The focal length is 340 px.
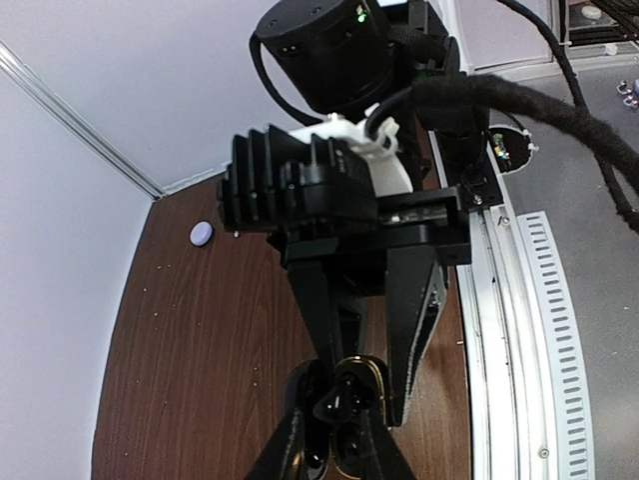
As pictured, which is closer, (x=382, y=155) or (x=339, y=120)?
(x=339, y=120)

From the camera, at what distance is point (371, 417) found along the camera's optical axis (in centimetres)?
8.5

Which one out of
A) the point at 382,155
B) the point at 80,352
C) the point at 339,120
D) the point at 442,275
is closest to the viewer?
the point at 339,120

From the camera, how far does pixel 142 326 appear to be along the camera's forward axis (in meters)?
0.60

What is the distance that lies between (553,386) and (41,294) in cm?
86.0

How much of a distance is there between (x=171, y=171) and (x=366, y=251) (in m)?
0.81

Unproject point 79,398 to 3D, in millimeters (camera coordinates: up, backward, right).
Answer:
(-314, -534, -530)

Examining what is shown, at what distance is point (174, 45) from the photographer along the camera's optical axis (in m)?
0.50

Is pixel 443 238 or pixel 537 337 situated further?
pixel 537 337

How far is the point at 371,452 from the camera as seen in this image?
0.07 m

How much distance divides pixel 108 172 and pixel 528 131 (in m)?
0.92

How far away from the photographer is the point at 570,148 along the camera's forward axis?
1.251 ft

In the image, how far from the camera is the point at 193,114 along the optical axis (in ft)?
2.12

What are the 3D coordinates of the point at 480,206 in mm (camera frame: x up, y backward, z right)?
(57, -403, 198)

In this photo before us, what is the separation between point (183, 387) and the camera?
1.567 feet

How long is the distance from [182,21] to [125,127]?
324mm

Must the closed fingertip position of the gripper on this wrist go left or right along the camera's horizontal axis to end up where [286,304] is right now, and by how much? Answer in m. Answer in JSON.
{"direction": "left", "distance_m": 0.061}

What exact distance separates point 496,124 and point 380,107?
0.48 metres

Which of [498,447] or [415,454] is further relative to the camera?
[415,454]

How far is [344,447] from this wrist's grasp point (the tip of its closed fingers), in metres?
0.04

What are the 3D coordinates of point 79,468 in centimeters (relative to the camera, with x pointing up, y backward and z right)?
(-45.6, -46.9, -52.2)

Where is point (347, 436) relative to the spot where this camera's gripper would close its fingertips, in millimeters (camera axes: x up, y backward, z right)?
(-20, -26, 7)

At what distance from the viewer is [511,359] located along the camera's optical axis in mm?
308

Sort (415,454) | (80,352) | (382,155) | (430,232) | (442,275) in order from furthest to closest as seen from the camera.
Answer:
1. (80,352)
2. (415,454)
3. (442,275)
4. (430,232)
5. (382,155)

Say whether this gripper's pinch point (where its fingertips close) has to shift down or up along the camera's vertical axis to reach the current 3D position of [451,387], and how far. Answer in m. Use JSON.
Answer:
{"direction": "down", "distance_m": 0.093}

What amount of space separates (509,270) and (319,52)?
0.33 metres

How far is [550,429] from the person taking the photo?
254 millimetres
